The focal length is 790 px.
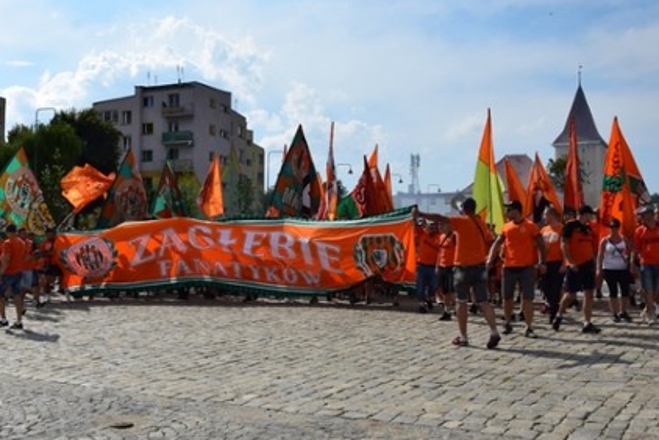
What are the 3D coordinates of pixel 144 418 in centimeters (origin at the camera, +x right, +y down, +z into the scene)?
(-149, 161, 636)

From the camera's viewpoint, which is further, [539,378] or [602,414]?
[539,378]

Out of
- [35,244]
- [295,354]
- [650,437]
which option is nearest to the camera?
[650,437]

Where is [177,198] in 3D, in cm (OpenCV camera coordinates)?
(-420, -58, 2172)

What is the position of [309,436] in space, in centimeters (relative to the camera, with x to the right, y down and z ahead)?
(-14, 159, 579)

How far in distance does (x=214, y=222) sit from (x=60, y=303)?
13.1 feet

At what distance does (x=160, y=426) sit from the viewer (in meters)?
6.11

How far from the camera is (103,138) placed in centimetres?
6148

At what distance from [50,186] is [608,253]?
46115 millimetres

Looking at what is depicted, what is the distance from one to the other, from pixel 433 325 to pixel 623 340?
3.15 meters

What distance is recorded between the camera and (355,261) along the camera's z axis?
16114 mm

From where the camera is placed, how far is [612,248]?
12.5 m

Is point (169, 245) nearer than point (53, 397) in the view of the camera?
No

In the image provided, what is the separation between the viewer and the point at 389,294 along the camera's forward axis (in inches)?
689

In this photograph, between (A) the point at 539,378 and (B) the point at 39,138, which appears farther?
(B) the point at 39,138

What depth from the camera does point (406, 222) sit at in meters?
15.7

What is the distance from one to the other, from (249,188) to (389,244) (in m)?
47.9

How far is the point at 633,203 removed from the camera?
51.6ft

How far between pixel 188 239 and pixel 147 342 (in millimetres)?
7280

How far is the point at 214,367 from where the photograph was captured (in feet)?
29.0

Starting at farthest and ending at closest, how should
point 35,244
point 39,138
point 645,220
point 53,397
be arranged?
point 39,138 > point 35,244 > point 645,220 > point 53,397

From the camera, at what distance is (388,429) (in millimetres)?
5932

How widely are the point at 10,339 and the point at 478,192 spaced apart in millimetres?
9505
